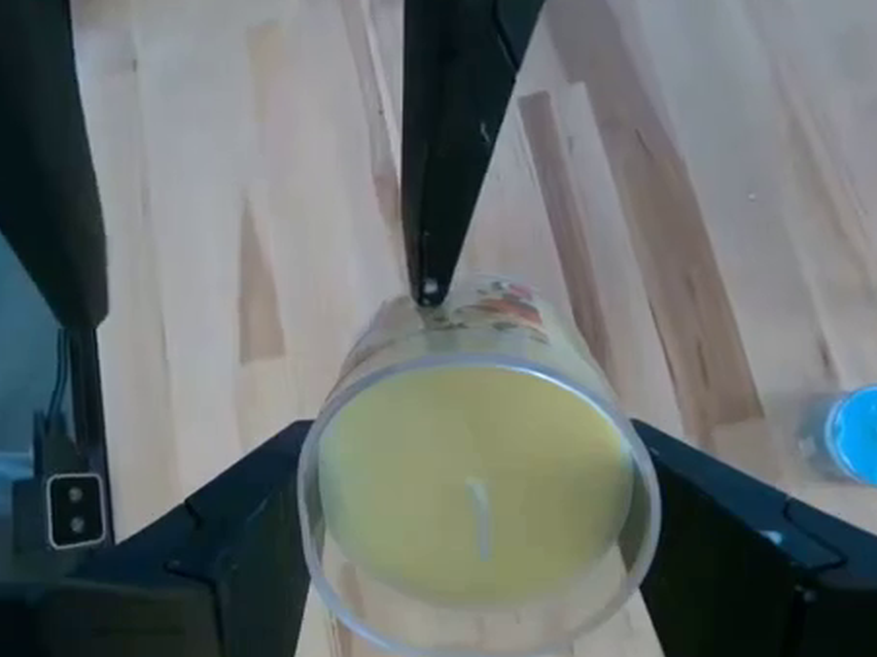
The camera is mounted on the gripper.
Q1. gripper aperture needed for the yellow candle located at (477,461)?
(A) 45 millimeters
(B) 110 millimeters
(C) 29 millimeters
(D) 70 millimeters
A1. A

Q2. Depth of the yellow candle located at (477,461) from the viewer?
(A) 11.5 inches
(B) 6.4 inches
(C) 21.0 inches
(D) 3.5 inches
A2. D

